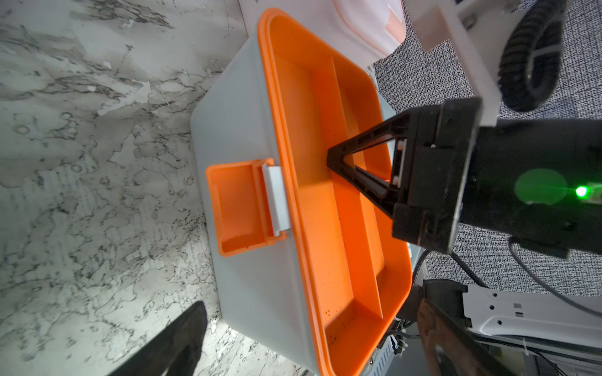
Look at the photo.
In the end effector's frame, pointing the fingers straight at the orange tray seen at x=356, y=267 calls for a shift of 43 mm right and 53 mm down.
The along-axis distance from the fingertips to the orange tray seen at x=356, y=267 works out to 77 mm.
